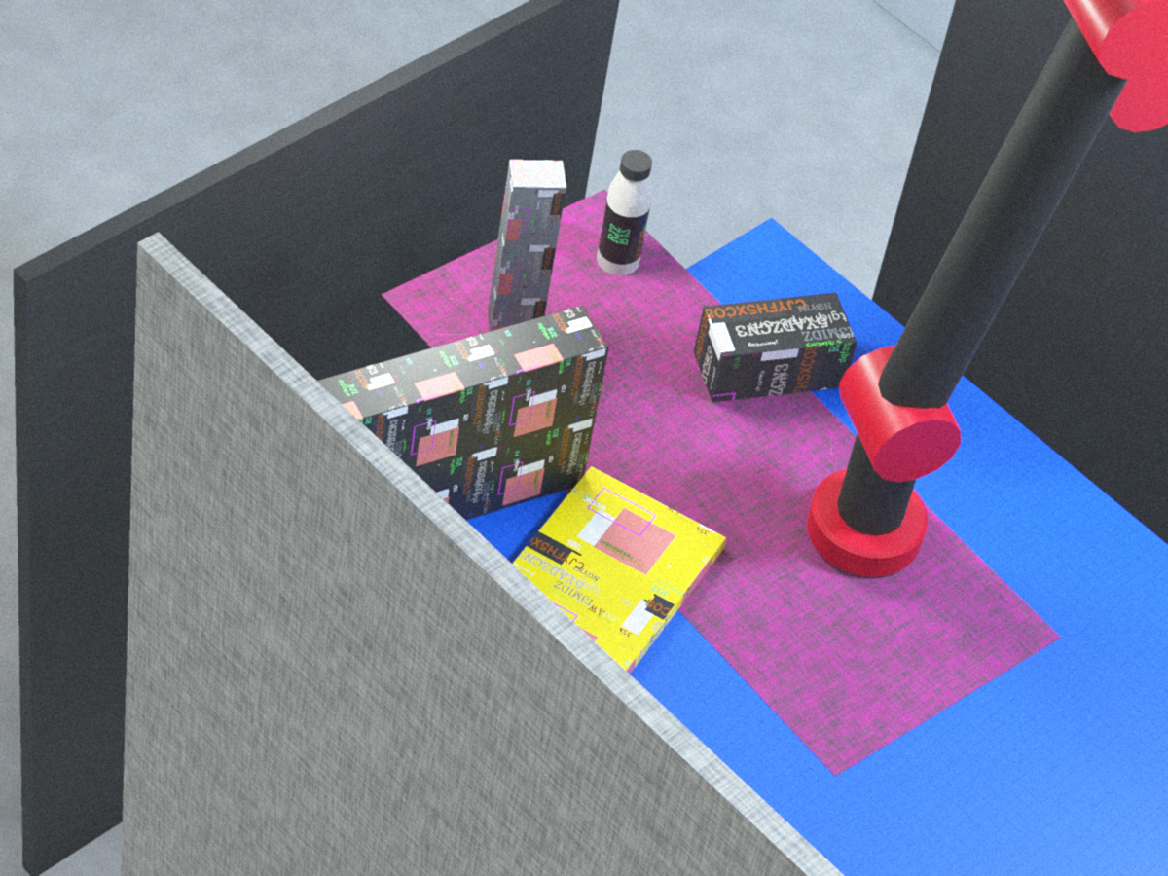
Operator: how about the bottle at [626, 215], is it farther than 4 m from the camera
Robot: No.
Operator: Let me check the distance from the box at [774, 346] to the bottle at [626, 215]. No need to be exact.
Robot: 0.2 m.
Operator: Check: the spot at [821, 318] nearer than 2 m to camera?
Robot: No.
